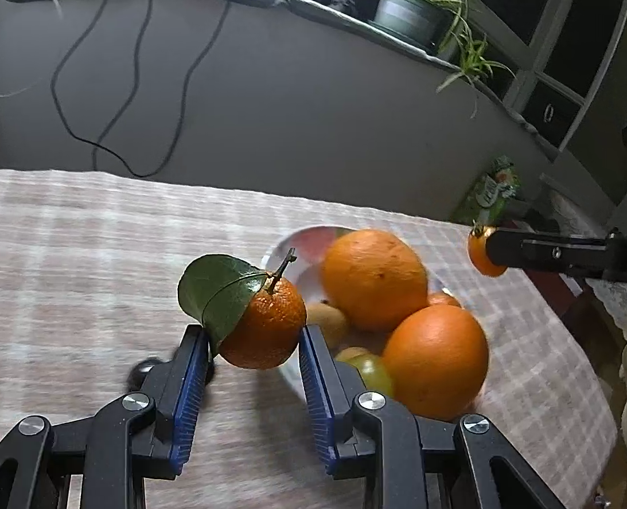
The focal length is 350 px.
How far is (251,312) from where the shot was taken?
109 mm

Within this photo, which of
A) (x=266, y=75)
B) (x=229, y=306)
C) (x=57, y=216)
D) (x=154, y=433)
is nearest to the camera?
(x=154, y=433)

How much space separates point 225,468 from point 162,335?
83 mm

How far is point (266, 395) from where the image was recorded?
0.186 meters

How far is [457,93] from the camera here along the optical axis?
0.691m

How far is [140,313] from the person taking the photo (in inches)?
7.35

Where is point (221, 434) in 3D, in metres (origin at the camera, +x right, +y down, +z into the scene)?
(-0.043, 0.092, 0.158)

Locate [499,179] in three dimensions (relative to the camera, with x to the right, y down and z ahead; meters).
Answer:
(0.538, -0.205, 0.889)

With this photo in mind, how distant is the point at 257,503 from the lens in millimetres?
137

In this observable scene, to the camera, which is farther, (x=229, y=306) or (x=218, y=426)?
(x=218, y=426)

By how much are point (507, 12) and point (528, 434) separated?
201.7 cm

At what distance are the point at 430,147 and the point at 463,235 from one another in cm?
38.2

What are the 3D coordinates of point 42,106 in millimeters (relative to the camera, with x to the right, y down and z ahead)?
(-395, -224, 376)

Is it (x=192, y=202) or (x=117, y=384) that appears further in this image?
(x=192, y=202)

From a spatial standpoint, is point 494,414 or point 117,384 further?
point 494,414

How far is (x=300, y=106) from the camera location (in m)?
0.581

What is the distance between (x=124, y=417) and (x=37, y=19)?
1.759 ft

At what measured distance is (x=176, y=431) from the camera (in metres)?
0.070

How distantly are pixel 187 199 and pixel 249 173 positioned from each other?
14.90 inches

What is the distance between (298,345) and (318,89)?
548mm

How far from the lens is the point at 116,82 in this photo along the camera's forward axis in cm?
40.7

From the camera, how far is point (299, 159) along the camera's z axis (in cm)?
66.4

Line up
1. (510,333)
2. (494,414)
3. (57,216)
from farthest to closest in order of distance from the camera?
(510,333) > (494,414) > (57,216)
